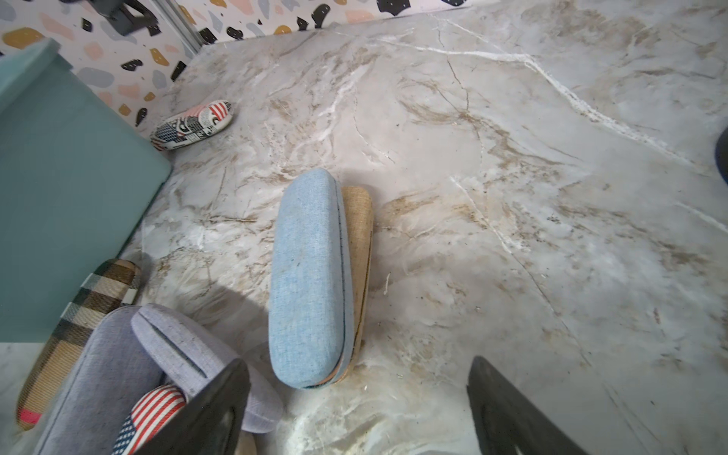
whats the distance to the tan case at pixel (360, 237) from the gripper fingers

5.1 inches

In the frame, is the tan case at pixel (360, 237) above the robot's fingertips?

yes

